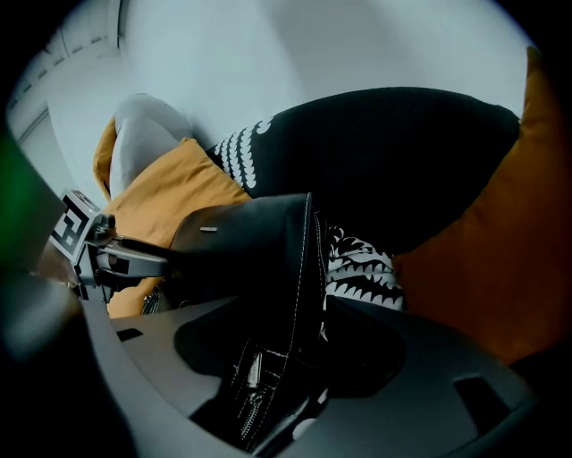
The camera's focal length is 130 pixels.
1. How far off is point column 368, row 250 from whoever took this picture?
21.2 centimetres
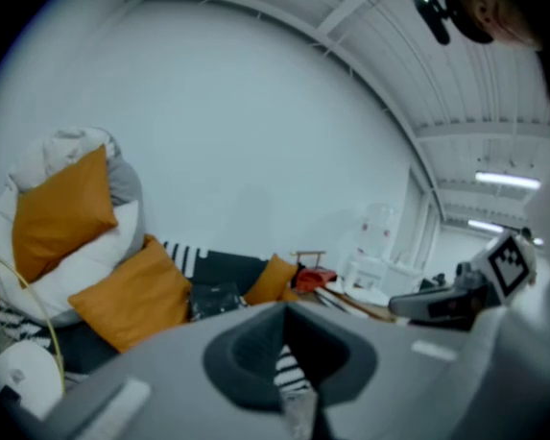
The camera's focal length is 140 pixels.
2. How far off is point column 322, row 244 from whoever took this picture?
118.4 centimetres
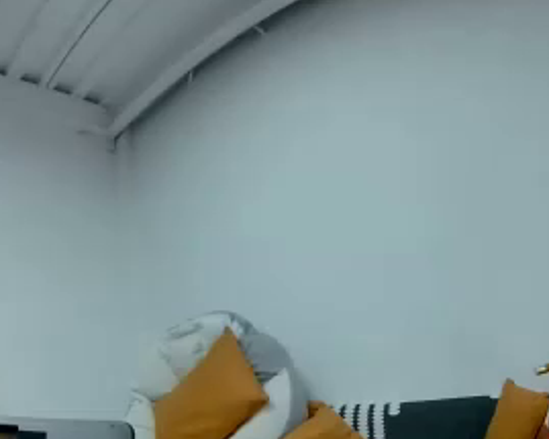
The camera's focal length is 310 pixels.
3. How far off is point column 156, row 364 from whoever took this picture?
122.0 centimetres
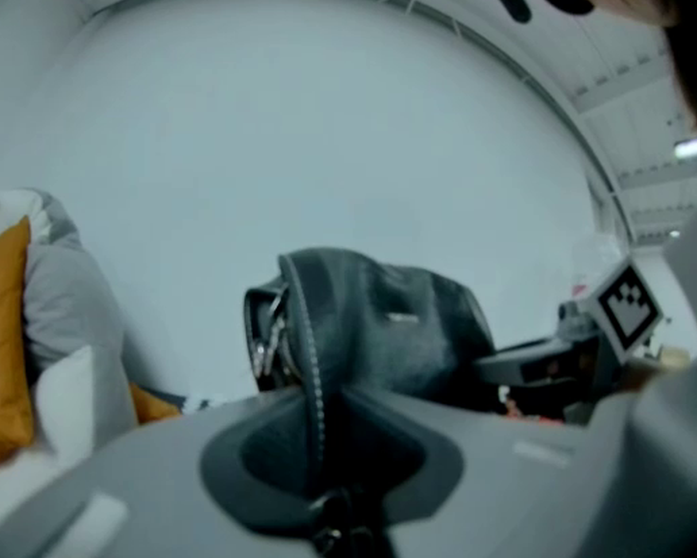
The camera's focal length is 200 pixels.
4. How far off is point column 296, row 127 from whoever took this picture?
49.8 centimetres
